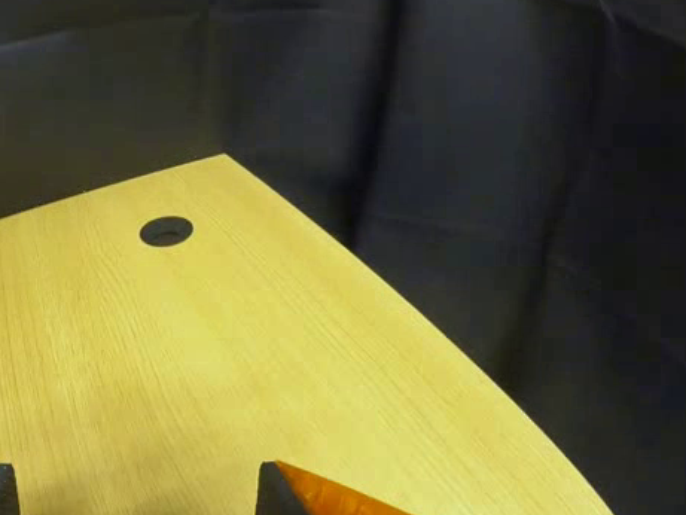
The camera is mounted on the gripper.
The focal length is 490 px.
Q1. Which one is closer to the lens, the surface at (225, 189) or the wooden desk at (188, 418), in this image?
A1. wooden desk at (188, 418)

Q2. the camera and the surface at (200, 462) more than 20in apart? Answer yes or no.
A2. No.

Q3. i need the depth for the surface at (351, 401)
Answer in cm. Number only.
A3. 32.1

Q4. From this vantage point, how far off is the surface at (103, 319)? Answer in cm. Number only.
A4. 35.8

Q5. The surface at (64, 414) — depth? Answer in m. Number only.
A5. 0.275

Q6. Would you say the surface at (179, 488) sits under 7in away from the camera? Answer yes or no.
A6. No.

